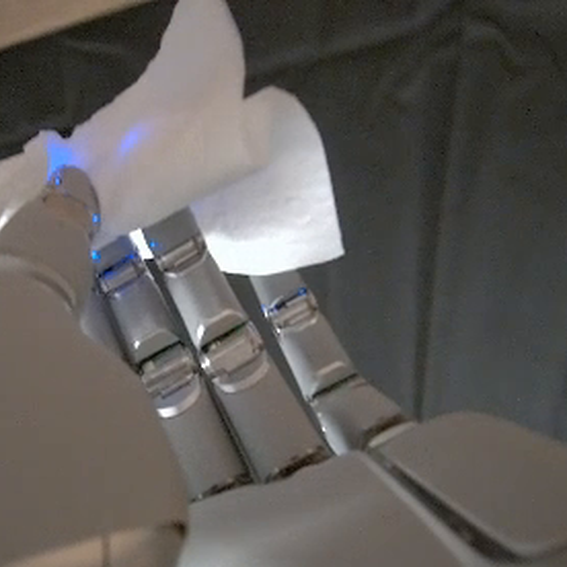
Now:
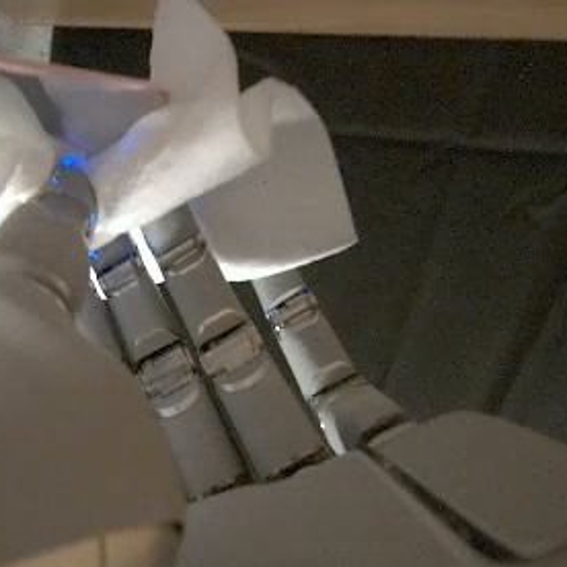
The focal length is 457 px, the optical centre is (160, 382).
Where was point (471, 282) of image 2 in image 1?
[369, 181]
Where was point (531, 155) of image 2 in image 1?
[379, 43]
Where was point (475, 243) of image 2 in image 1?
[359, 144]
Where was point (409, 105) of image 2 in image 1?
[255, 37]
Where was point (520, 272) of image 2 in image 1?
[407, 154]
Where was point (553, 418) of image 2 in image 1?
[479, 273]
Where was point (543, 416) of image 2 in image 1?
[470, 274]
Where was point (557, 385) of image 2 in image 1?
[473, 242]
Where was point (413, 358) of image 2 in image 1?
[344, 269]
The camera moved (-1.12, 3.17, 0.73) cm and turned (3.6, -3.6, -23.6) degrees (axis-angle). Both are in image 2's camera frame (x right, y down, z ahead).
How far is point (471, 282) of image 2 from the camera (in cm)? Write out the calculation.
Same point in image 1: (369, 181)
Lens distortion: small, but non-square pixels can throw off triangulation
Estimated depth ≈ 39.3 cm
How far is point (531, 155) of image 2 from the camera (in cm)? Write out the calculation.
Same point in image 1: (379, 43)
Lens distortion: small, but non-square pixels can throw off triangulation
Estimated depth ≈ 36.2 cm
